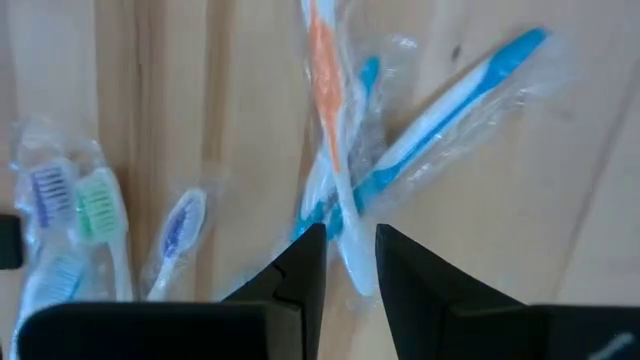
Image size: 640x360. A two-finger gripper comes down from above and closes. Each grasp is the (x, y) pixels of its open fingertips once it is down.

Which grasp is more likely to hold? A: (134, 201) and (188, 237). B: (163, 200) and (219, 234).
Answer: B

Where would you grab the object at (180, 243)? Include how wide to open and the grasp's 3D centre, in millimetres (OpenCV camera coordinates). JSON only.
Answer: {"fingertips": [[151, 207], [226, 233]], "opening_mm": 35, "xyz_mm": [-58, 18, 145]}

